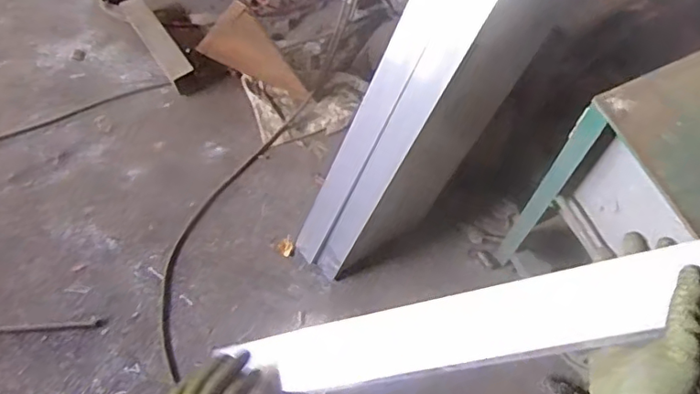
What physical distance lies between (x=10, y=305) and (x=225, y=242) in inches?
23.84

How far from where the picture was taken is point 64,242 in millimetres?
1641

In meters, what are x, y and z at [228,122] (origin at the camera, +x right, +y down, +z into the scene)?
(-0.362, -0.220, 1.726)

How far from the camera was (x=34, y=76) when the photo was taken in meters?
1.793

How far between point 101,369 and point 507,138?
1216 millimetres

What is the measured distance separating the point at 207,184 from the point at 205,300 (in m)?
0.338

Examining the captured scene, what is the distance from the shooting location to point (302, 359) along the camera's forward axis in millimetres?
757

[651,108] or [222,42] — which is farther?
[222,42]

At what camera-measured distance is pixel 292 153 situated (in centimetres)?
170.6

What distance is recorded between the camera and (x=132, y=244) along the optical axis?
63.96 inches

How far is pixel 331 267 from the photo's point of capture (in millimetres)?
1517

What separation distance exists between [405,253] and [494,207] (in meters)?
0.281

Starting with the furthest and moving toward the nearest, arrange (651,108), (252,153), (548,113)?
(252,153) → (548,113) → (651,108)

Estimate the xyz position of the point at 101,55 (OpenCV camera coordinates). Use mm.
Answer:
(-770, -439, 1833)

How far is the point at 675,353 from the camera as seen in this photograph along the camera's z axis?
44.9cm

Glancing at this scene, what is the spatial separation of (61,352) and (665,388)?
1.500m

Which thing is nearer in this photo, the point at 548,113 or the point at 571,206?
the point at 571,206

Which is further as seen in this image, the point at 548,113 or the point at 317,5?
the point at 317,5

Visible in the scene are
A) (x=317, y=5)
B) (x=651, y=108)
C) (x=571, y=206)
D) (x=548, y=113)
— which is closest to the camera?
(x=651, y=108)

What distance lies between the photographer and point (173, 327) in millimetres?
1508

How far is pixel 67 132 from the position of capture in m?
1.802

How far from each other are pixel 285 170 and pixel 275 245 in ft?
0.769

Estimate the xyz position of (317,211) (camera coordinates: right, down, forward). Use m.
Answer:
(-0.082, 0.039, 1.470)
